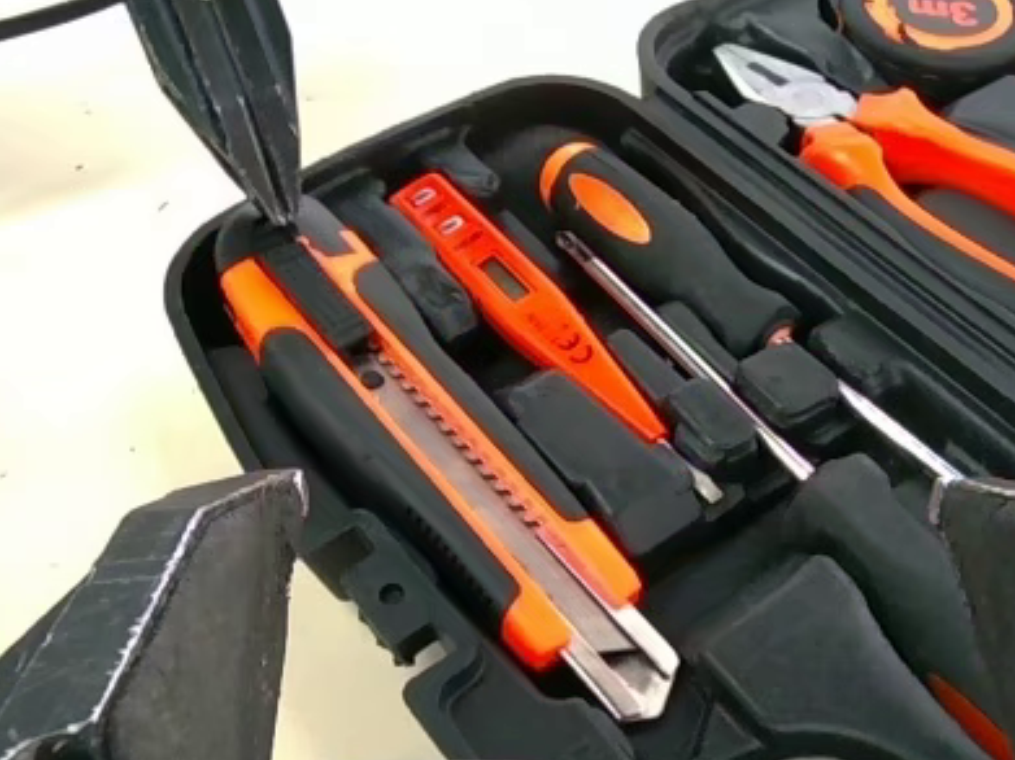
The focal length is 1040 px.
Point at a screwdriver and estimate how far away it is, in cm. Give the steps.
Pixel: (528, 309)
Opposite edges: (512, 343), (564, 296)
Span in the image = √((564 − 512)² + (343 − 296)²) = 70 px
Physical span ≈ 1.7 cm
Depth = focal length × physical span ÷ span in the image = 1040 × 1.7 ÷ 70 = 25.3 cm
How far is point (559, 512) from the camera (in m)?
0.21
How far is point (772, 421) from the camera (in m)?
0.23
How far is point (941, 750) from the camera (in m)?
0.18
